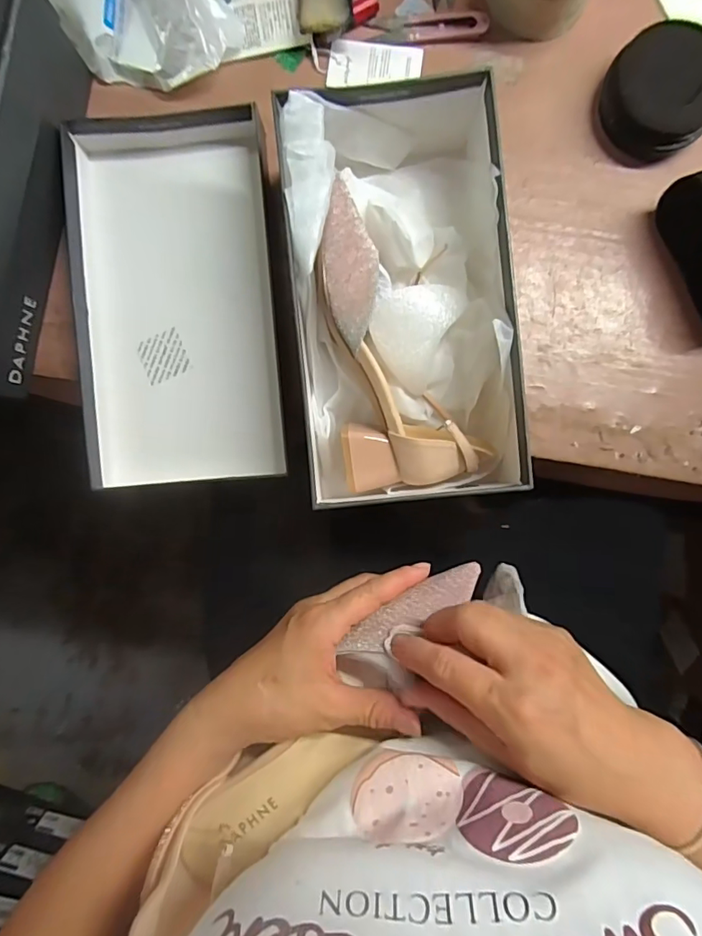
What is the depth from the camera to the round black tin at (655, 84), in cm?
41.4
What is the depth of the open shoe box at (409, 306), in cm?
39.4
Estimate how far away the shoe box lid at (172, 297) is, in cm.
43.5
